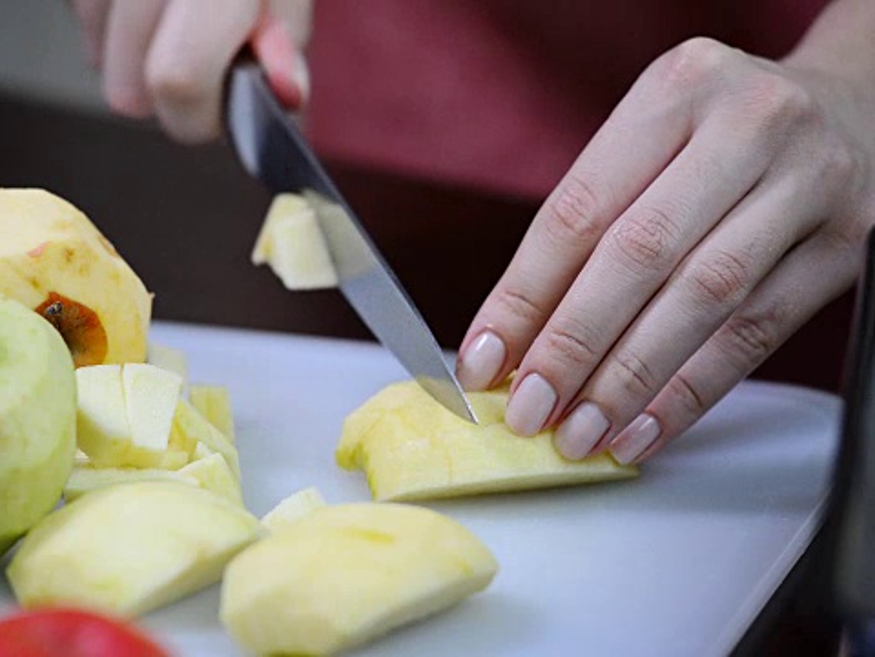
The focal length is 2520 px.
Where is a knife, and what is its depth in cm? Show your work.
Position in the image: (338, 227)
Edges: (232, 70), (469, 420)
Size in pixels = sqrt((469 - 232)^2 + (420 - 70)^2) = 423 px
True size: about 10.9 cm
Distance from the camera = focal length * true size / size in pixels = 2520 * 10.9 / 423 = 64.9 cm
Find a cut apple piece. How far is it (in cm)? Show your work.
Position in the image: (454, 448)
Edges: (341, 437), (637, 473)
Size in pixels = sqrt((637 - 341)^2 + (473 - 437)^2) = 298 px
True size: about 7.1 cm
Distance from the camera = focal length * true size / size in pixels = 2520 * 7.1 / 298 = 60.0 cm
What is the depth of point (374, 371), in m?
0.701
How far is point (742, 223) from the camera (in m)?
0.604
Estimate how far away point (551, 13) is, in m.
0.853
